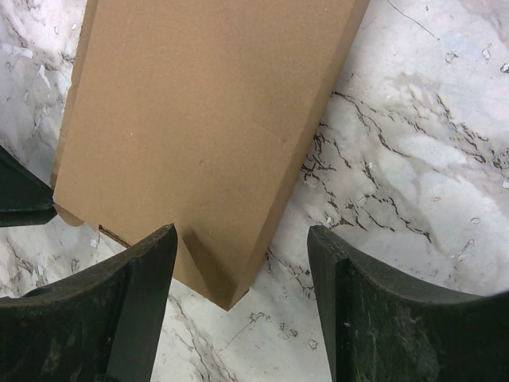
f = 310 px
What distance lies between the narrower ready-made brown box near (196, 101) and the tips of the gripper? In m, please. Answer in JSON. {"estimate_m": 0.065}
